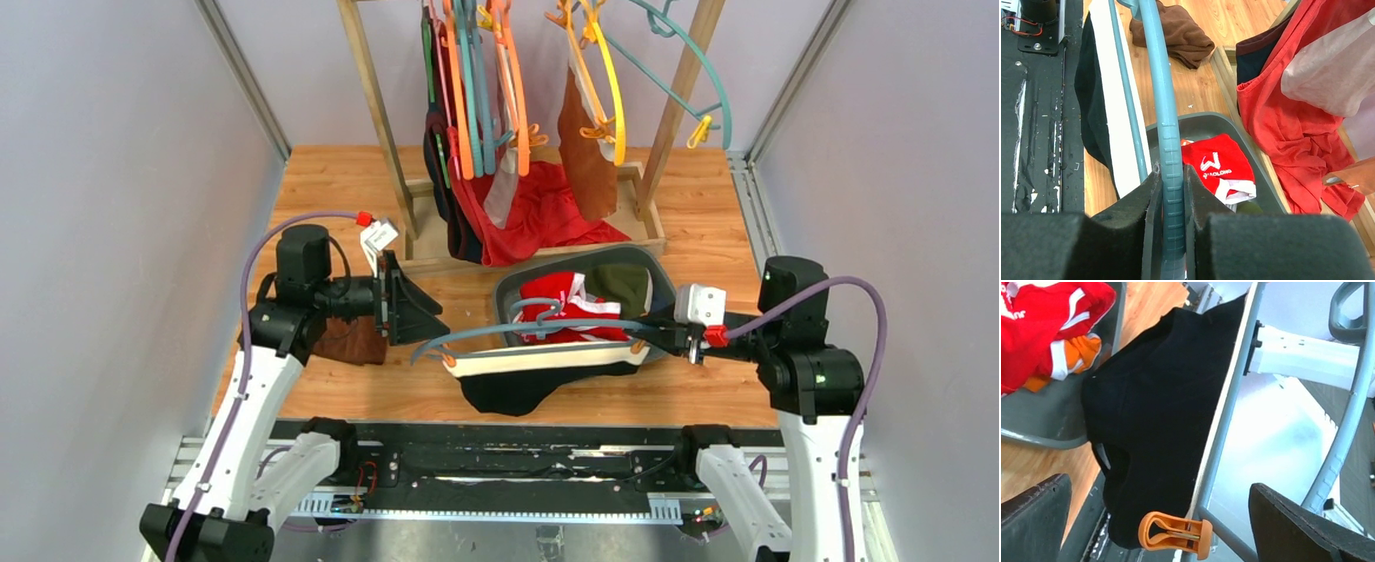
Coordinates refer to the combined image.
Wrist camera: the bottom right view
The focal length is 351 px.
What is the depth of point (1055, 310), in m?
0.364
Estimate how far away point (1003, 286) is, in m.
0.337
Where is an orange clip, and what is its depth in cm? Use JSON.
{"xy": [1176, 533], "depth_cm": 18.3}
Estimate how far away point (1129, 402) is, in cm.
36.0
